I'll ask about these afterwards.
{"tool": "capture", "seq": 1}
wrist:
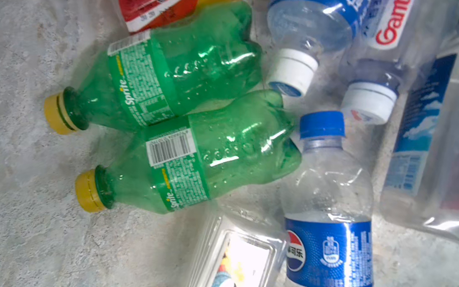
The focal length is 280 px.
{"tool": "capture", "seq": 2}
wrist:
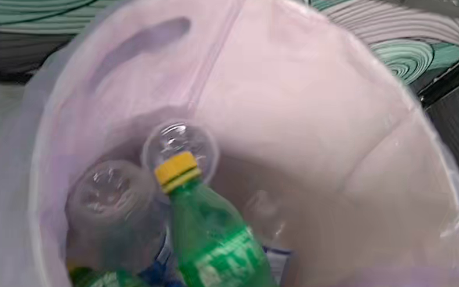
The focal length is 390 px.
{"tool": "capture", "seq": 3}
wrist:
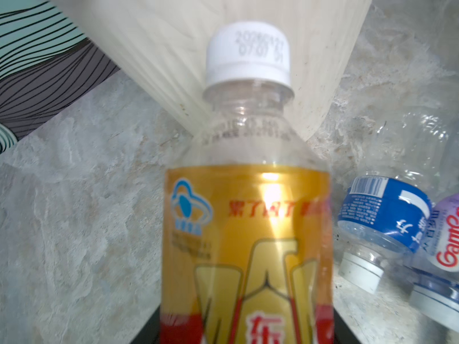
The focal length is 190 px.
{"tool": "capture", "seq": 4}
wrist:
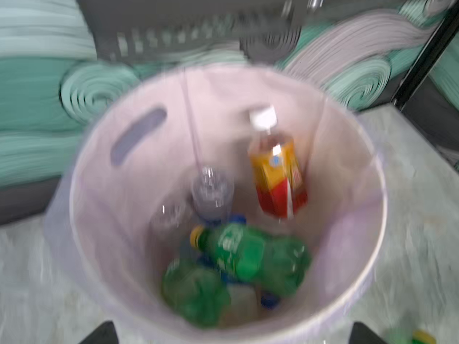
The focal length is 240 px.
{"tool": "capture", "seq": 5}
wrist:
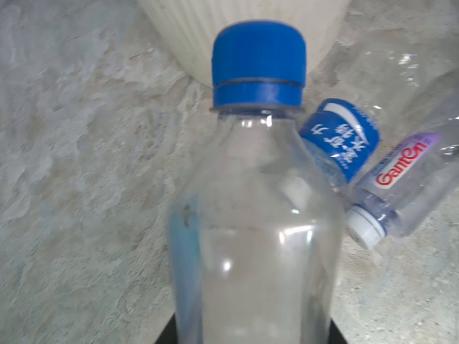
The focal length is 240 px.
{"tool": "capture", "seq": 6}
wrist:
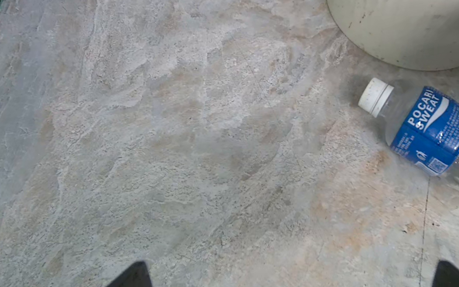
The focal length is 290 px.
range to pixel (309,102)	302 mm.
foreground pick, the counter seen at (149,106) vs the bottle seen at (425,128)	The bottle.
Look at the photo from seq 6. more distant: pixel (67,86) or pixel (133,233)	Pixel (67,86).
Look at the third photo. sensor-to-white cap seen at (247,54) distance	66 mm.
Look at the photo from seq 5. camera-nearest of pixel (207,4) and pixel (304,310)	Pixel (304,310).
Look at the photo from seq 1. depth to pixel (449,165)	199 mm.
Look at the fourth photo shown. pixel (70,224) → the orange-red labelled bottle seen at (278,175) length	220 mm.
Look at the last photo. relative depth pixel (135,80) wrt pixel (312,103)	53 mm.
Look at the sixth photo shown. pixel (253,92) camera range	319 mm.
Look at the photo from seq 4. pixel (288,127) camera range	315 mm.
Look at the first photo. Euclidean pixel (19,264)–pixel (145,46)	212 mm.
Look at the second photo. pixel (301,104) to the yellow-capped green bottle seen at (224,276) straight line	152 mm.
